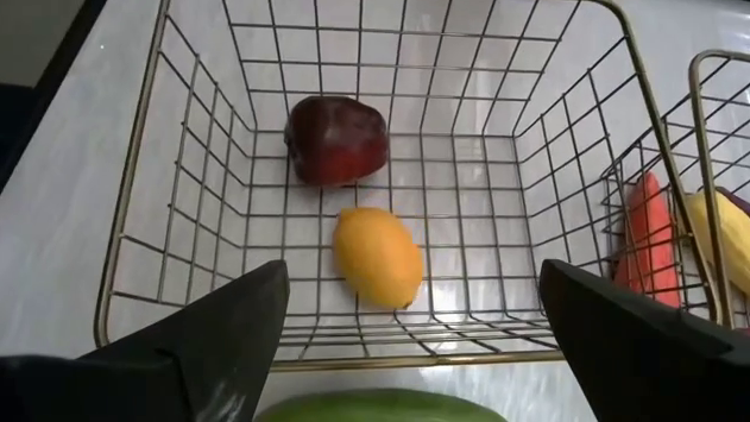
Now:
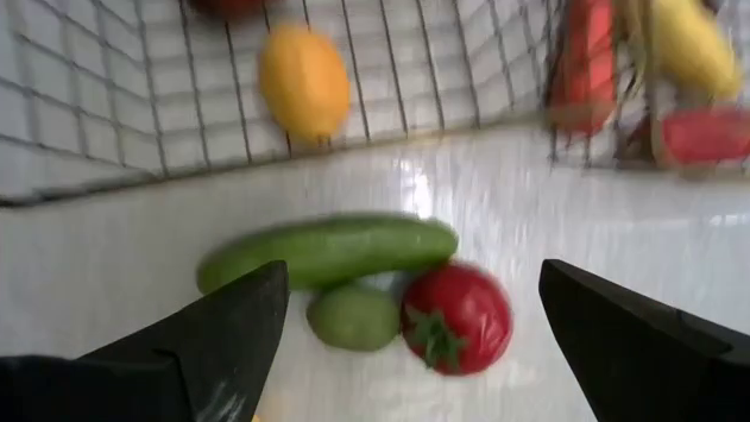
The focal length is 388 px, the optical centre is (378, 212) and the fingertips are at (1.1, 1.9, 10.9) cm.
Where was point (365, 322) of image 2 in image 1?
out of view
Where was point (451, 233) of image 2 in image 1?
[503, 419]
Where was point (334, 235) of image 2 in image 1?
[394, 416]
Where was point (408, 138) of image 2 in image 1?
[469, 321]
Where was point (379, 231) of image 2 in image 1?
[439, 419]
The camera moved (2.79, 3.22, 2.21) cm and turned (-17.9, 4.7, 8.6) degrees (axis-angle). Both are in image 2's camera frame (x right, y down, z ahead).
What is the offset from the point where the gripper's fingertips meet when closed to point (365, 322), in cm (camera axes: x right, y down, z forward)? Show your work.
Match in image 1: out of view, so can't triangulate
Depth ≈ 23.7 cm
Right of the camera = (x − centre x) × depth / focal length = (365 − 378) × 23.7 / 388 = -0.8 cm
Down from the camera = (y − centre y) × depth / focal length = (322 − 212) × 23.7 / 388 = 6.7 cm
From the fingertips = (right, down, depth) − fingertips = (-0.8, 6.7, 23.7) − (1.1, 1.9, 10.9) = (-1.9, 4.8, 12.8) cm
Between the fingers? no
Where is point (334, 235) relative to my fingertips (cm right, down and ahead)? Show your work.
Match in image 1: (394, 416)
Lens distortion: small
With the camera's turn undone = (394, 416) rotated by (17.9, -4.7, -8.6) degrees = (381, 277)
Shift in x = 381 − 334 = 47 px
Pixels from centre = 381 − 378 = 3 px
Depth = (focal length × move right − pixels from centre × move ahead) / shift = (388 × 2.79 − 3 × 2.21) / 47 = (1082.52 − 6.63) / 47 = 1075.89 / 47 = 22.9 cm
Right of the camera = (x − centre x) × depth / focal length = (334 − 378) × 22.9 / 388 = -2.6 cm
Down from the camera = (y − centre y) × depth / focal length = (235 − 212) × 22.9 / 388 = 1.4 cm
From the fingertips = (right, down, depth) − fingertips = (-2.6, 1.4, 22.9) − (1.1, 1.9, 10.9) = (-3.7, -0.5, 12.0) cm
Between the fingers? no
